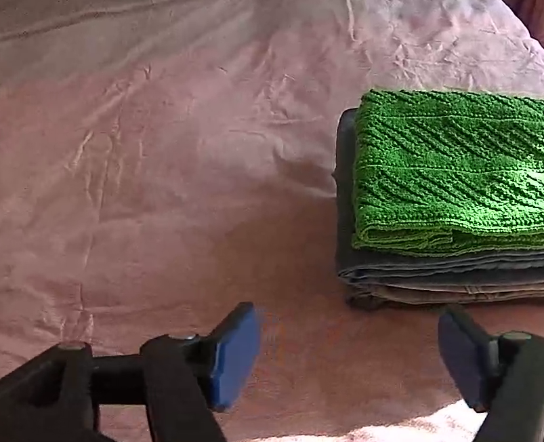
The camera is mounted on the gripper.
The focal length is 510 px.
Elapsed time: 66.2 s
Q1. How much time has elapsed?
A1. The elapsed time is 66.2 s.

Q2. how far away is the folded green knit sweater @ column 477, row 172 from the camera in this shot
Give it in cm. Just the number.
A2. 47.4

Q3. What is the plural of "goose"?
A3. Geese

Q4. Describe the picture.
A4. A stack of folded fabric items with a green knit on top rests on a wrinkled pinkish cloth, with dark gripper fingers in the foreground.

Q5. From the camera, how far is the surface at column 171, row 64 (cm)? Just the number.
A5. 85.1

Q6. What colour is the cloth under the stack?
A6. Dusty pink

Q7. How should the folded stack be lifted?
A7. Support it from underneath and keep it level so the folds stay in place.

